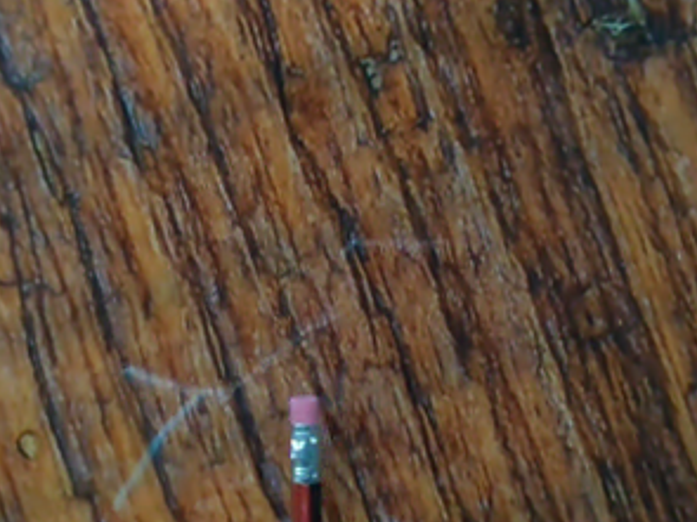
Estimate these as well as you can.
Depth of pixel (431,265) from the viewer? (in cm) Return JSON. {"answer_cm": 25.7}
Depth of pixel (206,414) from the viewer? (in cm) Return JSON. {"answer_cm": 25.8}
Depth of pixel (289,350) from the viewer? (in cm) Return JSON. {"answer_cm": 25.7}
